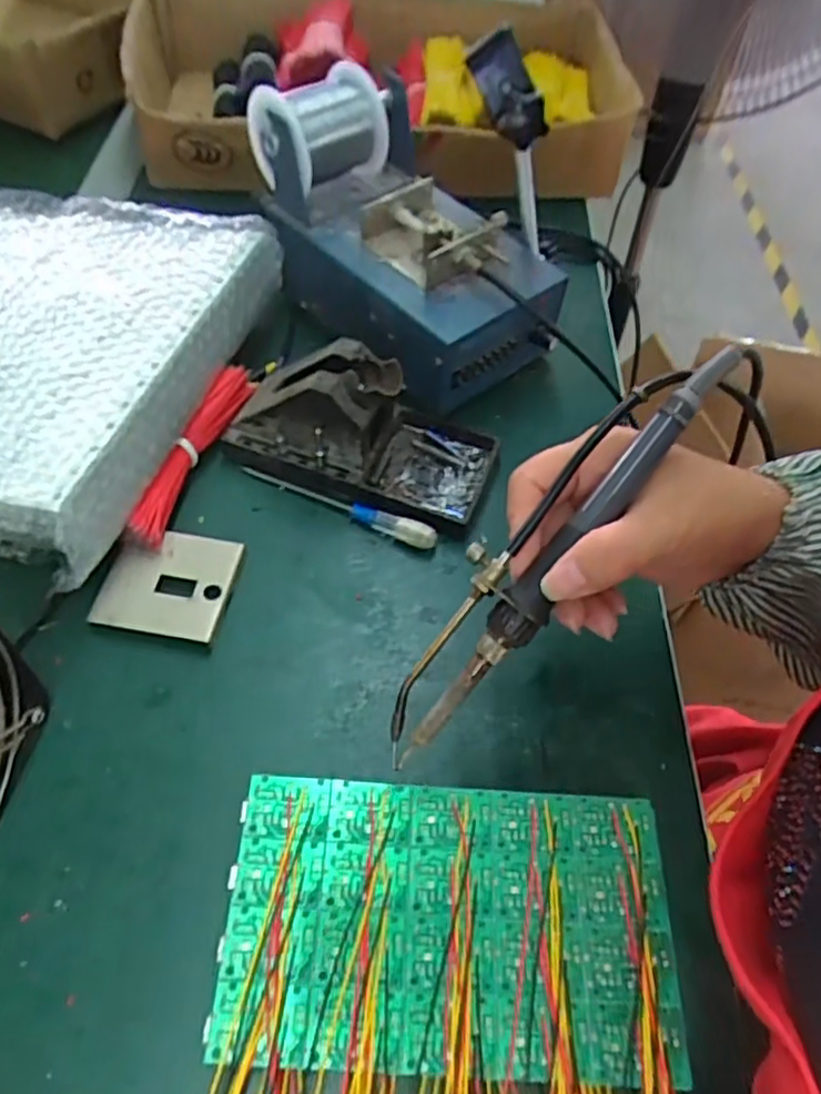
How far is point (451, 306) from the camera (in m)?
0.46
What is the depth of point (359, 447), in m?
0.40
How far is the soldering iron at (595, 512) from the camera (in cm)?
28.4
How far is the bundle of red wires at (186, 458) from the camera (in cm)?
42.9
